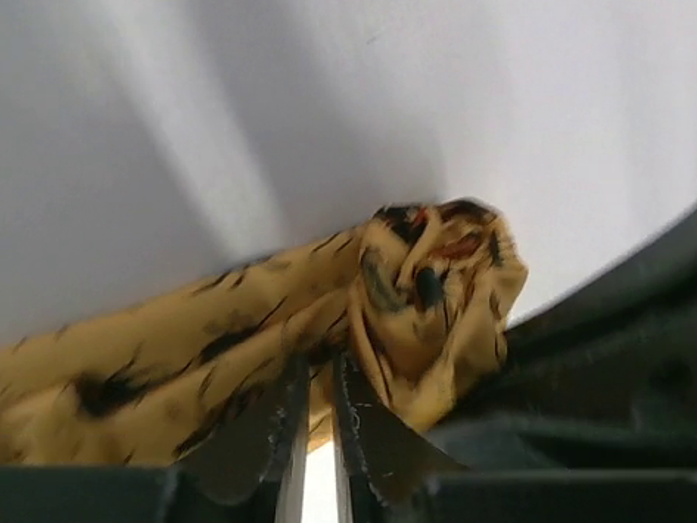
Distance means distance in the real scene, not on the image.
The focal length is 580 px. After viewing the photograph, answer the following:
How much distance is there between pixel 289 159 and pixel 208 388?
2.18 inches

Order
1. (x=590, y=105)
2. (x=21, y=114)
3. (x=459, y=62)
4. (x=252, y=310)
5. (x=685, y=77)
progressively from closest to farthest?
(x=21, y=114) < (x=252, y=310) < (x=459, y=62) < (x=590, y=105) < (x=685, y=77)

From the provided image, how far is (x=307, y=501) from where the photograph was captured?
162 mm

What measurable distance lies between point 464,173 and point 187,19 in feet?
0.300

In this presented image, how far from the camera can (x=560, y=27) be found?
18.3 cm

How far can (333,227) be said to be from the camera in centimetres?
14.7

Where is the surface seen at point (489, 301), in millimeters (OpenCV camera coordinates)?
(34, 9, 137)

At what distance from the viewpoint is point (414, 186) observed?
0.162m

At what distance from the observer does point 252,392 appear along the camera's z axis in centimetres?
12.7

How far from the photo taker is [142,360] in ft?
0.368

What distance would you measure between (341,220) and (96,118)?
0.209 feet

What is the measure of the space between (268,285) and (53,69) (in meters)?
0.059

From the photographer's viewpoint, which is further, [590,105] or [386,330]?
[590,105]

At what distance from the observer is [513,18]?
0.169 meters

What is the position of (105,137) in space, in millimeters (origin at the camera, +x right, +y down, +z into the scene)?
(-46, -24, 108)

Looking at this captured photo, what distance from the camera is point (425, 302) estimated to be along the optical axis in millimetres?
135

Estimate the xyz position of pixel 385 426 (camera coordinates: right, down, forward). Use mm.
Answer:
(6, 28, 96)

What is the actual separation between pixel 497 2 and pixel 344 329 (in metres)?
0.101

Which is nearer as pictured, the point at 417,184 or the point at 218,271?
the point at 218,271

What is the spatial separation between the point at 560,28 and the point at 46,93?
5.96 inches

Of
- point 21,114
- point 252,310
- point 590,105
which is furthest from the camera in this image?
point 590,105

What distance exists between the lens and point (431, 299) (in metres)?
0.135
